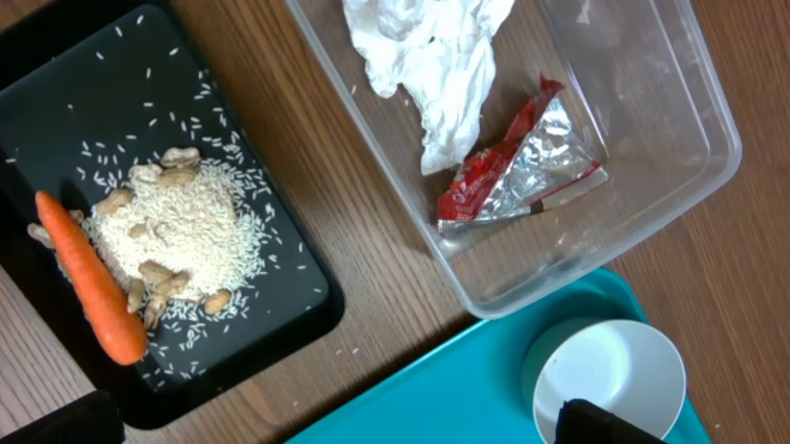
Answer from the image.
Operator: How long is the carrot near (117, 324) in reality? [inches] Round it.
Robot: 5 inches
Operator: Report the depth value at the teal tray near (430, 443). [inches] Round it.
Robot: 15 inches
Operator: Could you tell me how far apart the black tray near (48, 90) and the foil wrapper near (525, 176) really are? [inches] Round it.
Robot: 13 inches
